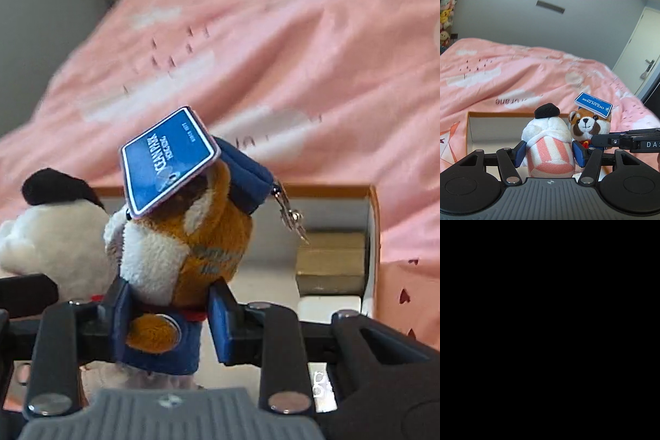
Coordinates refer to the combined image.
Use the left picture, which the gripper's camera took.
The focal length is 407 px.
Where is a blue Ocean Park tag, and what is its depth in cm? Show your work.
Pixel: (168, 161)
Opposite edges: (125, 187), (204, 128)
Size in pixels = sqrt((204 - 125)^2 + (187 - 128)^2) = 99 px
Actual size: about 3.2 cm
Depth = focal length * actual size / size in pixels = 407 * 3.2 / 99 = 13.2 cm
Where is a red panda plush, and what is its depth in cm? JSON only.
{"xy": [184, 247], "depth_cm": 12.2}
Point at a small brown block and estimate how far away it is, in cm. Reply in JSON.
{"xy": [330, 266], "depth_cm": 31.3}
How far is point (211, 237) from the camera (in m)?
0.124
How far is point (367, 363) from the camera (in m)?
0.064
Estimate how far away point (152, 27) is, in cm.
81.2
